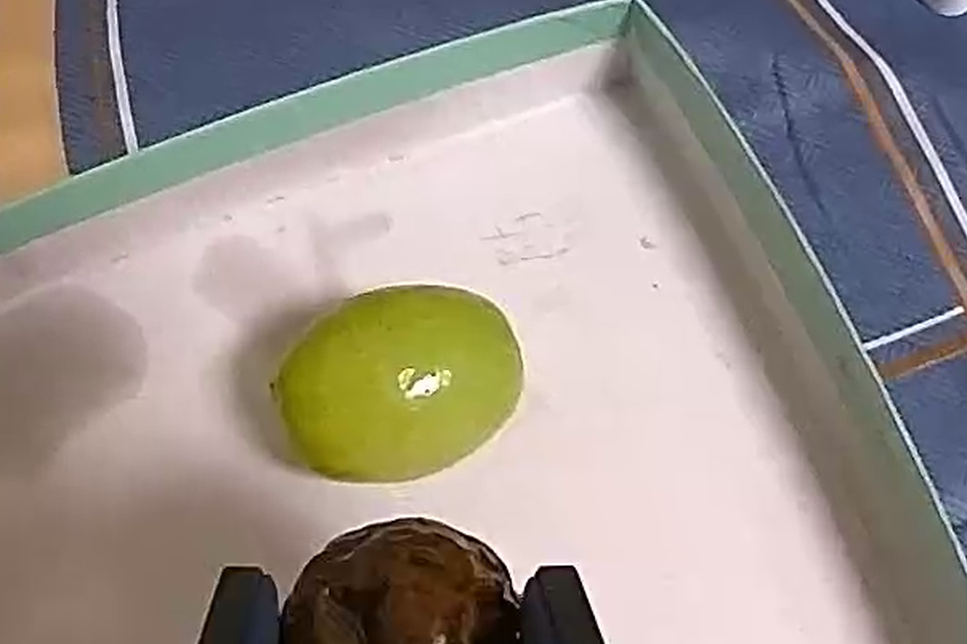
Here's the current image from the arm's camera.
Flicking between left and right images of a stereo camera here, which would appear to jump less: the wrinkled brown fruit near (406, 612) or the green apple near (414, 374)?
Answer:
the green apple
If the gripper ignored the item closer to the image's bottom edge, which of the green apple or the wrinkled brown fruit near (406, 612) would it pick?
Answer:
the green apple
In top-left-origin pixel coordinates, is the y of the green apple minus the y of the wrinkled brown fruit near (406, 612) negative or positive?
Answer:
negative
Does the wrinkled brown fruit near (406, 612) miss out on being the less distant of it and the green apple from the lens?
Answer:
no
